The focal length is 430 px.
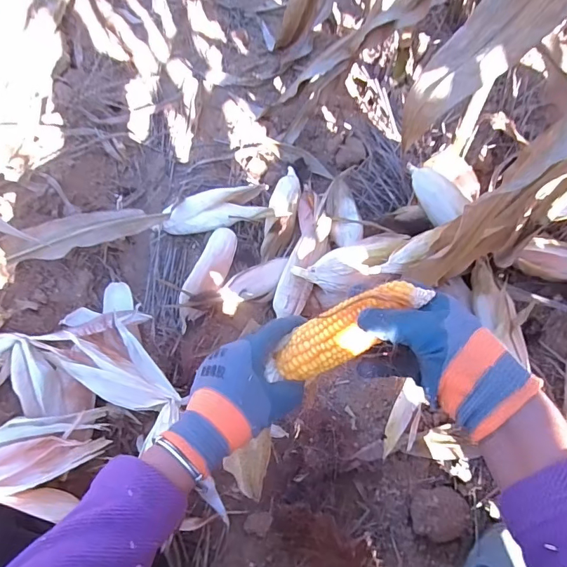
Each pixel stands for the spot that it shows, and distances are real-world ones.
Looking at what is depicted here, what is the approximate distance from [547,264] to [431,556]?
0.517 metres

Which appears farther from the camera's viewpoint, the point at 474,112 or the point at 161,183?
the point at 161,183

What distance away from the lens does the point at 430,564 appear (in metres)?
0.650

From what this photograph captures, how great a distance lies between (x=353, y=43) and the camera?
2.686 ft

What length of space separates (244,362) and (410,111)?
1.369 feet

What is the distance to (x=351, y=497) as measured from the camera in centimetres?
69.7

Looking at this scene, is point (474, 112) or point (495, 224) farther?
point (474, 112)

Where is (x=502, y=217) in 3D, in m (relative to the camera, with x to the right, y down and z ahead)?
(0.307, -0.093, 0.603)

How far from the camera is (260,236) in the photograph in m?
0.906

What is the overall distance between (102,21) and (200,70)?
35.1 centimetres

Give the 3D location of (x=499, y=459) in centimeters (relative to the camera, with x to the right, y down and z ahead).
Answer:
(15.2, 12.4, 30.2)

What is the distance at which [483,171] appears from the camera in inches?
36.08

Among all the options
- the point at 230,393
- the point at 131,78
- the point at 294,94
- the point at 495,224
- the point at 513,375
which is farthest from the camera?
the point at 131,78

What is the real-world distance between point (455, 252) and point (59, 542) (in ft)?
1.794

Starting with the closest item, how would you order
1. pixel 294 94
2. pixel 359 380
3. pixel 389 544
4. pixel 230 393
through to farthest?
pixel 230 393, pixel 389 544, pixel 359 380, pixel 294 94

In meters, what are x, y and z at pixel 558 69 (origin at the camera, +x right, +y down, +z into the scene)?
(0.429, -0.335, 0.670)

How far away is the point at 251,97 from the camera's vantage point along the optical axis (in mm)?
1106

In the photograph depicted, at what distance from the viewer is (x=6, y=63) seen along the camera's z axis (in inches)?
43.55

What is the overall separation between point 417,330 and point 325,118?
836mm

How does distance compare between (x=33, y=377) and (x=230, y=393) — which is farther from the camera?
(x=33, y=377)

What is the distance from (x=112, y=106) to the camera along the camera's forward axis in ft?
3.479

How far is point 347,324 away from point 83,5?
4.387 ft

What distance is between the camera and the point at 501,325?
69.9cm
